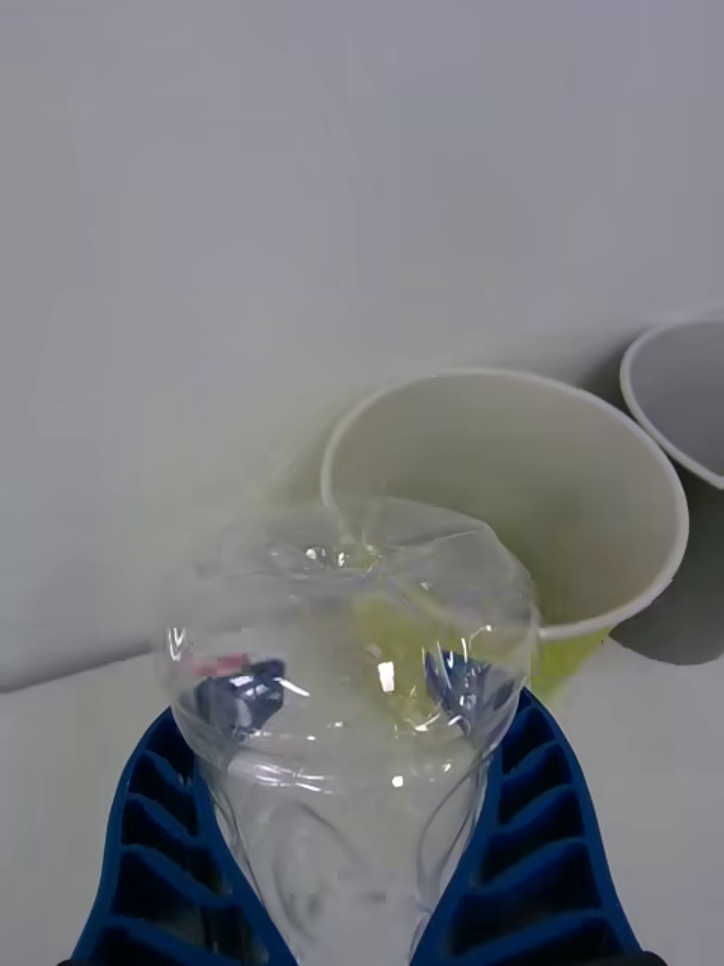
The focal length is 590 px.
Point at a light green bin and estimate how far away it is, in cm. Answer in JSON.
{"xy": [506, 498], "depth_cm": 45.9}
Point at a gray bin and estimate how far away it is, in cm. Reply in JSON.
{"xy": [681, 455], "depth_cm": 35.9}
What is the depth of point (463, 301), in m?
0.378
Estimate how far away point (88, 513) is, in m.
0.398
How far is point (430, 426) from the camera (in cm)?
42.2
